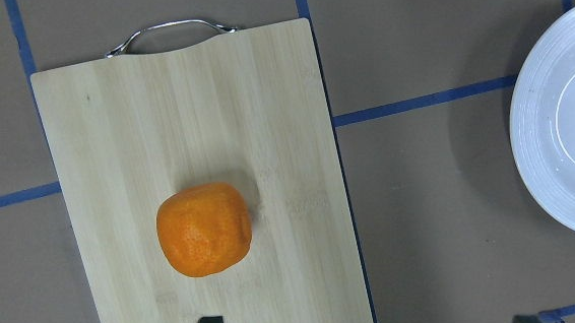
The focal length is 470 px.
How far away does the bamboo cutting board sit from the point where this was shot? (in millimetres) Tell me briefly.
The bamboo cutting board sits about 415 mm away.
How far away does the orange sit from the point where this was shot? (in millimetres) Tell me briefly.
The orange sits about 357 mm away.
check: width of the orange < 32 mm?
No
